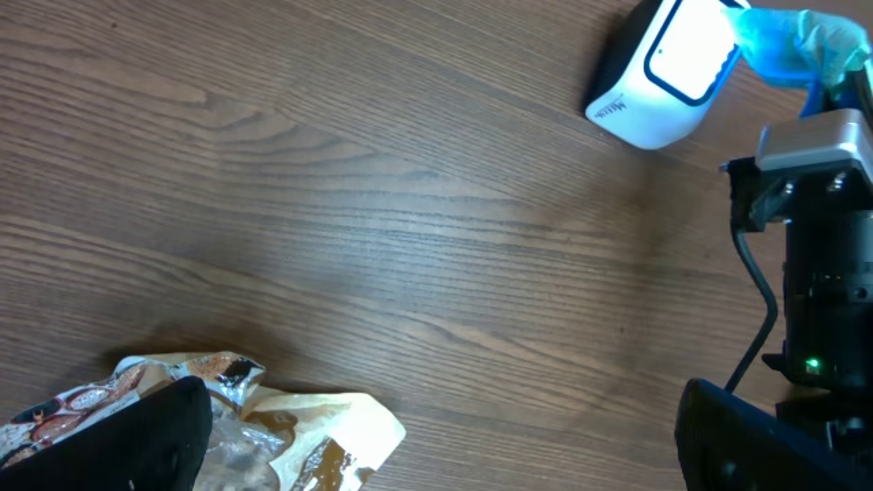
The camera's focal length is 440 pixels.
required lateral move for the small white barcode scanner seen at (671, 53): right
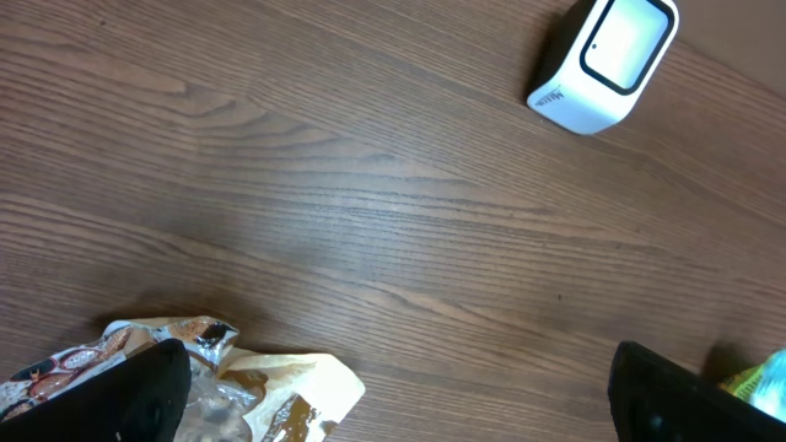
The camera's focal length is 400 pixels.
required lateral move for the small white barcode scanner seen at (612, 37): right
